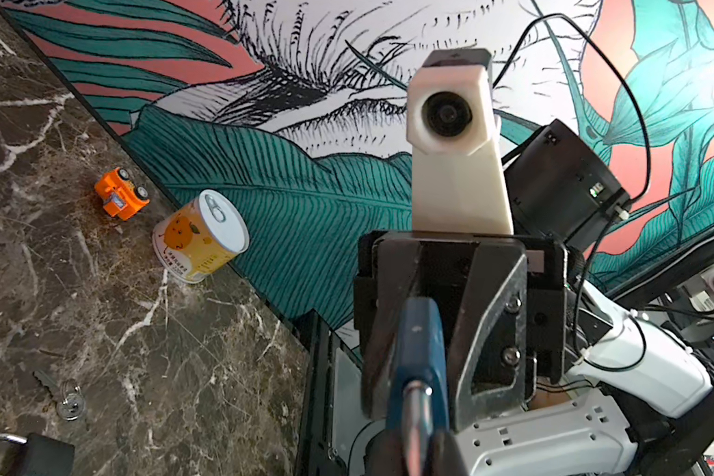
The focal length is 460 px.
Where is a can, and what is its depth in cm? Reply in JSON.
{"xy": [202, 236], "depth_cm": 47.2}
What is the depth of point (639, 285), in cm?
77.2
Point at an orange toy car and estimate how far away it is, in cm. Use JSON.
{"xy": [124, 197], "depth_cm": 44.4}
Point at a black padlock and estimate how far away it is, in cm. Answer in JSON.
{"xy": [42, 461], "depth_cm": 27.5}
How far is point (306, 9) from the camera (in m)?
0.571
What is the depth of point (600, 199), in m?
0.268
